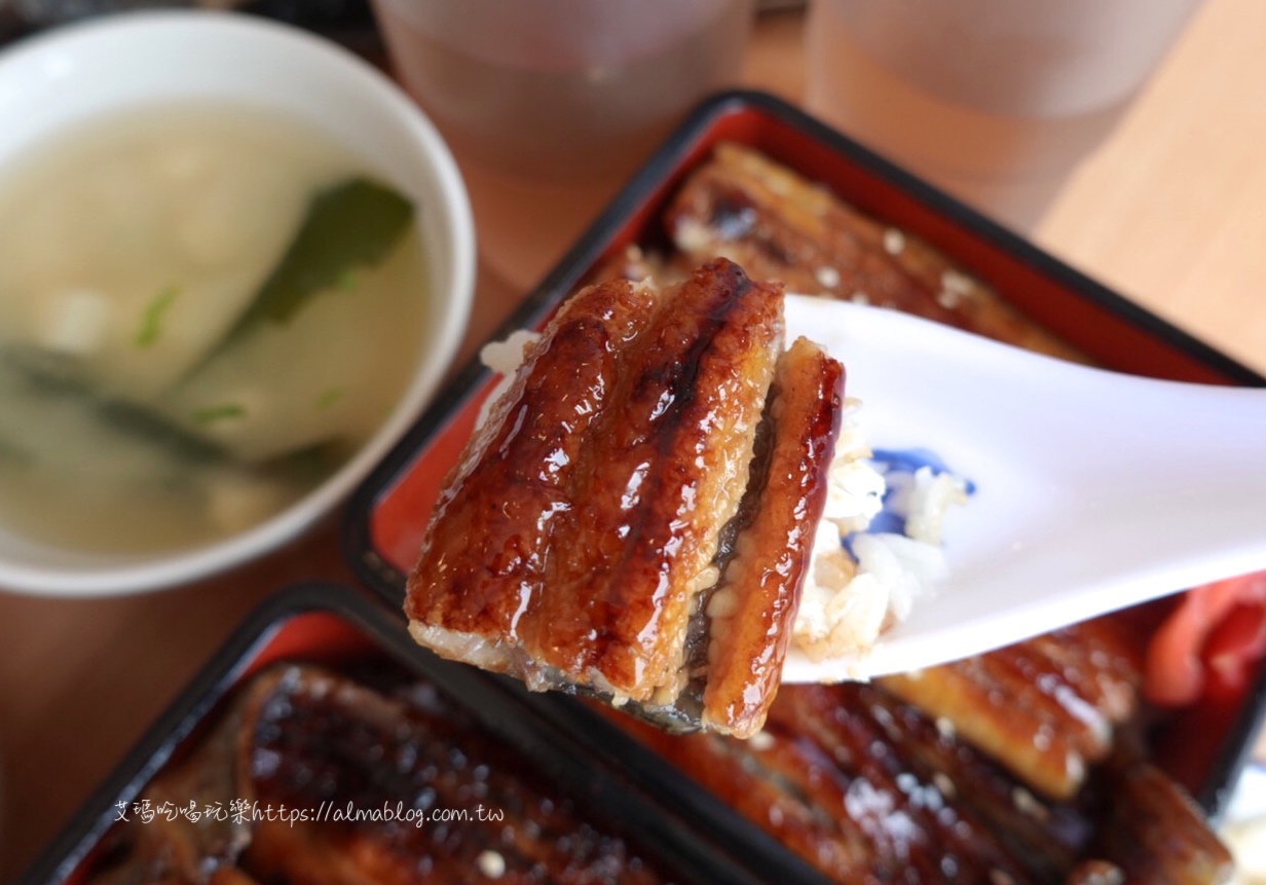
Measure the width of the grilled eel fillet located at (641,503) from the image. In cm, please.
5.0 cm
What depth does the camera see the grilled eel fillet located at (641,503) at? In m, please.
0.145 m
